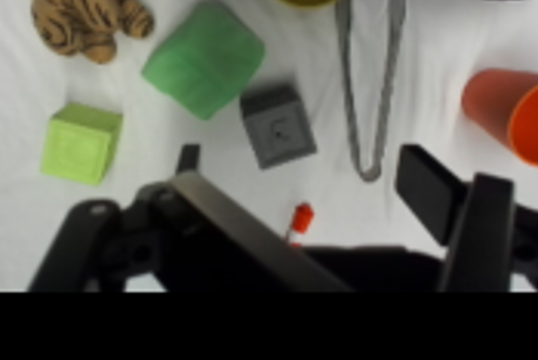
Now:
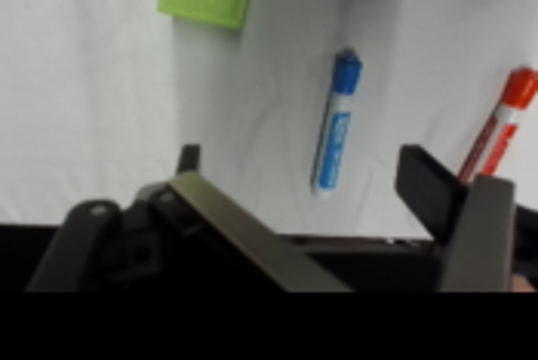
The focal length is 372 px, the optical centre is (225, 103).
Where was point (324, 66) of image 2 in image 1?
hidden
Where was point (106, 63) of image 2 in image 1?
[6, 188]
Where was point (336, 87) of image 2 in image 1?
hidden
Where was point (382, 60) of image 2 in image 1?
hidden
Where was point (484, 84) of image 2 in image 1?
[282, 212]
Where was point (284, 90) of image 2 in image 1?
hidden
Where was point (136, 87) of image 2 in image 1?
[31, 206]
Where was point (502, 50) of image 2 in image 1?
[291, 191]
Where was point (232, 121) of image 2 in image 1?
hidden
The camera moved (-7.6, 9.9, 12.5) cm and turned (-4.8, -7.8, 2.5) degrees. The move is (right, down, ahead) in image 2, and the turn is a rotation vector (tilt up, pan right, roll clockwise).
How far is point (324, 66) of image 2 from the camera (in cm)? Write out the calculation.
In image 1: hidden, so can't triangulate
Depth ≈ 29.4 cm
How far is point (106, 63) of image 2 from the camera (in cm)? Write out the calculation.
In image 1: (6, 188)
Lens distortion: small
With the camera's turn undone = (6, 188) rotated by (4.8, 7.8, -2.5) degrees = (75, 159)
Shift in y = 159 - 63 = 96 px
Pixels from centre = 159 - 103 = 56 px
Depth = (focal length × move down - pixels from centre × move ahead) / shift = (372 × 9.9 - 56 × 12.5) / 96 = (3682.8 - 700) / 96 = 2982.8 / 96 = 31.1 cm
